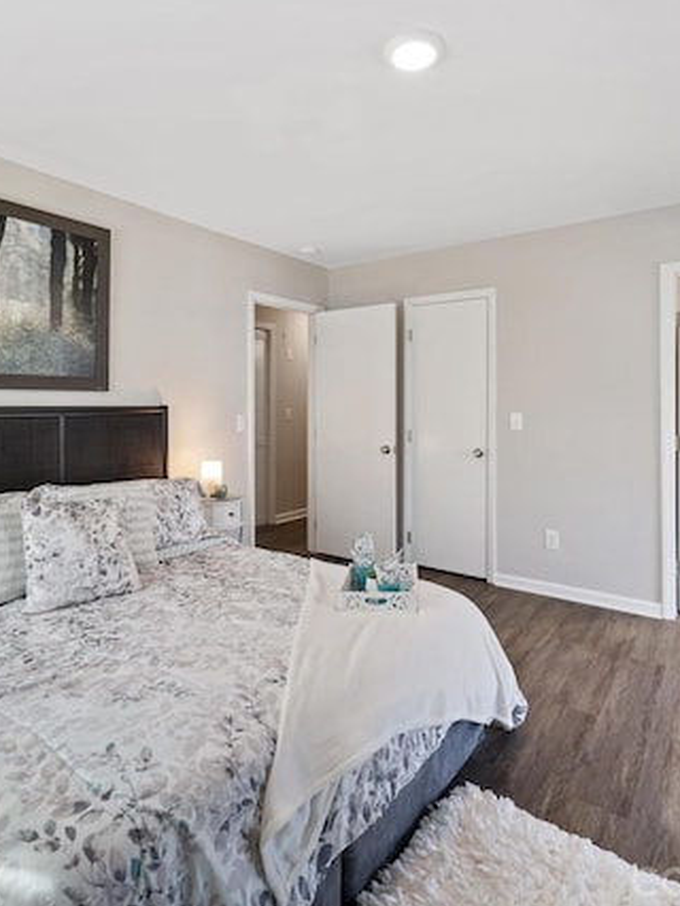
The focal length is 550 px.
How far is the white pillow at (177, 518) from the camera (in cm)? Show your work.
Edges: (180, 478), (180, 547)
Physical size ≈ 34.9 cm
Apparent size = 547 - 478 = 69 px
Depth = focal length · physical size / apparent size = 550 · 34.9 / 69 = 278.2 cm
